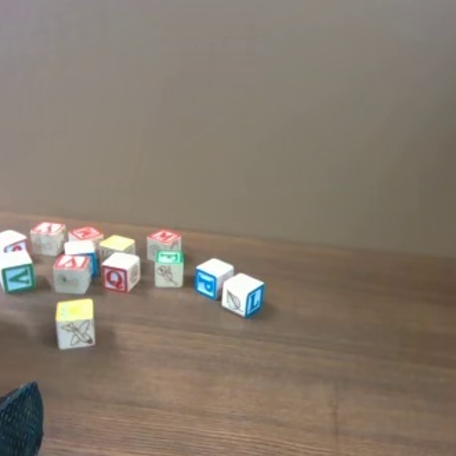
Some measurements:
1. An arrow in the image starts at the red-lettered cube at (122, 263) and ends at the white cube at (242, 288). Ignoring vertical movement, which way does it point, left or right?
Right.
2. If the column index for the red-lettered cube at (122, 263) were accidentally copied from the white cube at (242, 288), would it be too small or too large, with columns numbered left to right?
Too large.
